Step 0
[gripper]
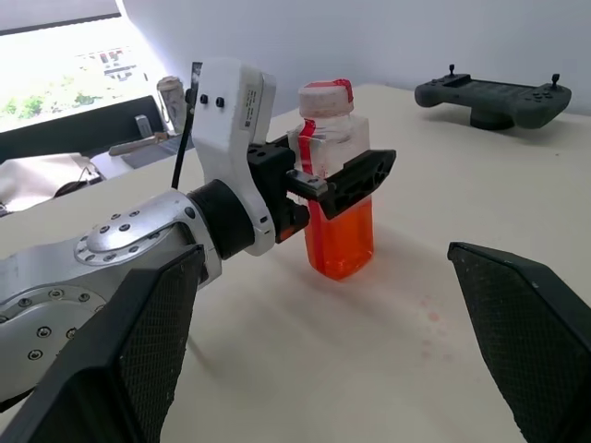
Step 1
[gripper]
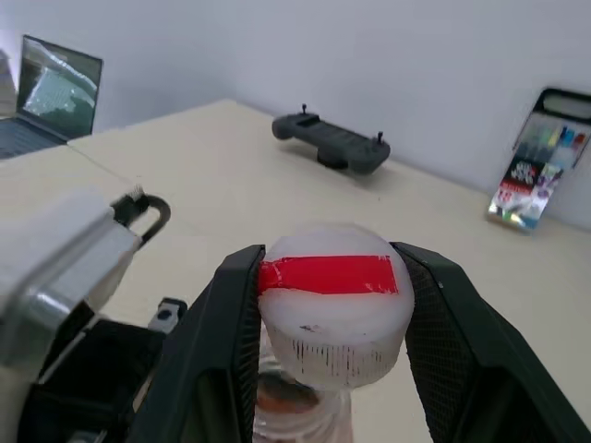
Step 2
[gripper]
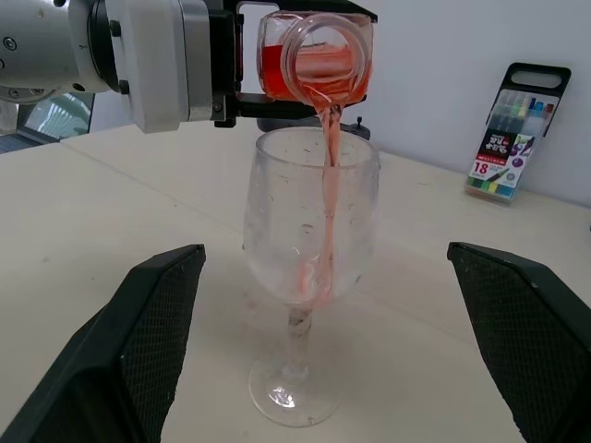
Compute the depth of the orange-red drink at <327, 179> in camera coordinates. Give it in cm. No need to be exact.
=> Around 16 cm.
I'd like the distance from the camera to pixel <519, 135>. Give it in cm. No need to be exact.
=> Around 51 cm.
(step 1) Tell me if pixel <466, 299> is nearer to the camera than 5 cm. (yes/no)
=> No.
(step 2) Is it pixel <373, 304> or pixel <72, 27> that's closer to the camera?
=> Pixel <72, 27>.
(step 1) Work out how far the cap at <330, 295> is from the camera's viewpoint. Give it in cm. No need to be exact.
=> Around 8 cm.
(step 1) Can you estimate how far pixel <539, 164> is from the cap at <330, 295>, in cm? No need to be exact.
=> Around 55 cm.
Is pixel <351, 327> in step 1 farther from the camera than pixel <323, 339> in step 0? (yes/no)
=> No.
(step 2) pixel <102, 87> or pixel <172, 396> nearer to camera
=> Pixel <172, 396>.
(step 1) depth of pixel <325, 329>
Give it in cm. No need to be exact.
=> Around 8 cm.
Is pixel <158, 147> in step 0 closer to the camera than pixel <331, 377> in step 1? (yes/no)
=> No.
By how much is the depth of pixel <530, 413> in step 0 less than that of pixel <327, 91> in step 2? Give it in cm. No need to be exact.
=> 9 cm.
